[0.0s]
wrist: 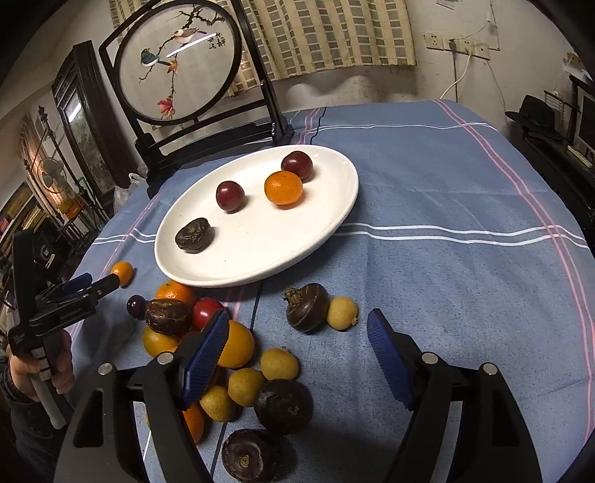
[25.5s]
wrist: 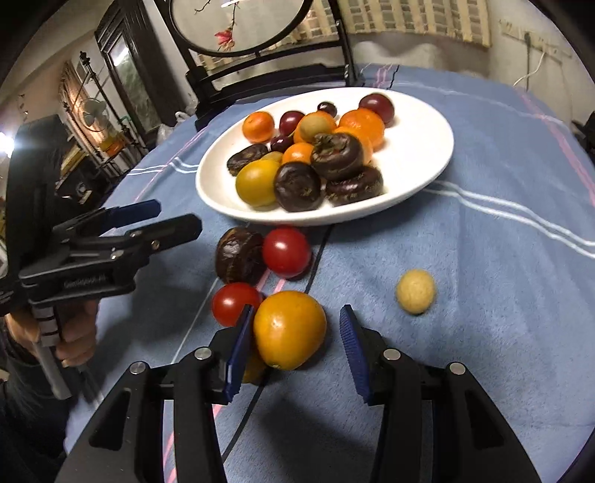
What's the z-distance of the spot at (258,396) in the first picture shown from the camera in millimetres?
116
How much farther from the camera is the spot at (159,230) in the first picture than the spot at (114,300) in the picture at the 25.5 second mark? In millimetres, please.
66
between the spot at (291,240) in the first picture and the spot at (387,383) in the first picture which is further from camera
spot at (291,240) in the first picture
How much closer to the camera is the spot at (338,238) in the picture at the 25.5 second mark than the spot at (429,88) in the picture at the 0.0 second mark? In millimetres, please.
548
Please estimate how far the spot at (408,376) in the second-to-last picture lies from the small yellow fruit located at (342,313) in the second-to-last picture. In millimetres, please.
86
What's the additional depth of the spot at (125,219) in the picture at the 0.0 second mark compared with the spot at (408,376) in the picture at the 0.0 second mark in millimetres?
350
